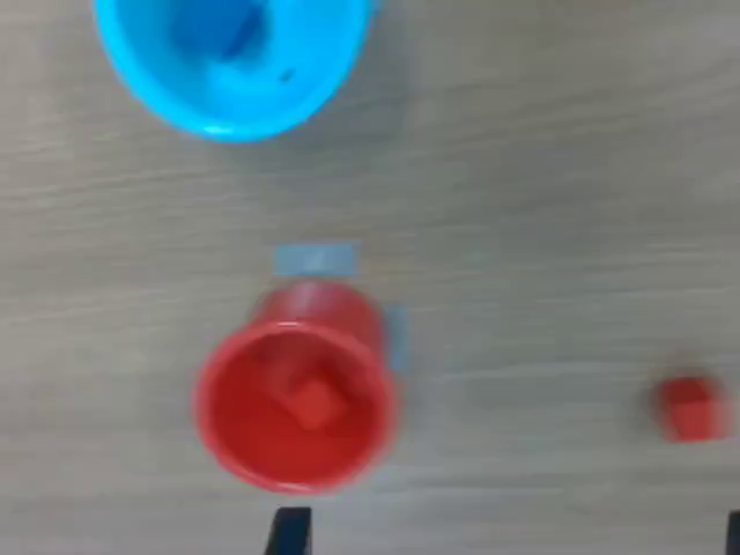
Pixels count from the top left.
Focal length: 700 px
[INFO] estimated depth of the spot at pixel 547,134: 34.4 cm
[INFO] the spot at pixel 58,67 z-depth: 34.4 cm
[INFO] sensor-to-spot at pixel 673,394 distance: 38.4 cm
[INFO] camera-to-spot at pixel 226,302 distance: 39.2 cm
